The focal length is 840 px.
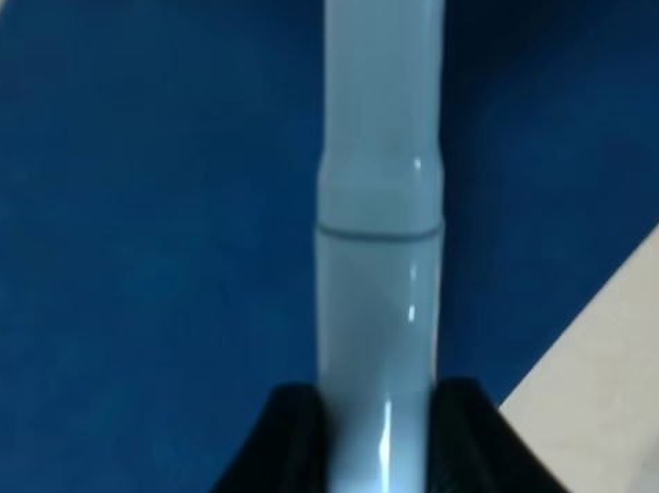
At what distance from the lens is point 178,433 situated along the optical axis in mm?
224

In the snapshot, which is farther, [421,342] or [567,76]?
[567,76]

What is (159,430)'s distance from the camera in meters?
0.223

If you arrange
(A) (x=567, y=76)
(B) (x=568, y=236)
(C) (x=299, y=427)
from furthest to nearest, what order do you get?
(B) (x=568, y=236)
(A) (x=567, y=76)
(C) (x=299, y=427)

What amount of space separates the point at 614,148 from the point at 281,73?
8.4 cm

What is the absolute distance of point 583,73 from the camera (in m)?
0.190

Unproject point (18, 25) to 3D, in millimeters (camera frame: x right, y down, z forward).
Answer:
(-62, -44, 167)

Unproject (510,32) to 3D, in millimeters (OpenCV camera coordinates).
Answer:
(39, -46, 181)

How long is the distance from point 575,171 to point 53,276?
0.413 feet

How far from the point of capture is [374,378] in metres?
0.112

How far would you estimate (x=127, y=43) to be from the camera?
17.1cm

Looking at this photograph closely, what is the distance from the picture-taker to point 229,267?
199mm

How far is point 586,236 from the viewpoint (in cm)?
21.4

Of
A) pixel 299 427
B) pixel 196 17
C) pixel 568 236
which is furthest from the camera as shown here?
pixel 568 236

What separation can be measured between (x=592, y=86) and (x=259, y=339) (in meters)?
0.100

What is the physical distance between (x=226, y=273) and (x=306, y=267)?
0.063ft

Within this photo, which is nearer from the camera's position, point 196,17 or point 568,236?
point 196,17

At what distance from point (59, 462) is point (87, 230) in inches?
2.83

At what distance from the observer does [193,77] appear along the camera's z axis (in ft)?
0.575

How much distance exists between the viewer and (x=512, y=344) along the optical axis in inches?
9.00

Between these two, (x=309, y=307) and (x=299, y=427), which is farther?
(x=309, y=307)

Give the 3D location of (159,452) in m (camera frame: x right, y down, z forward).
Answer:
(-0.046, 0.055, 0.227)

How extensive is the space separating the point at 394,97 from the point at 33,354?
138 mm
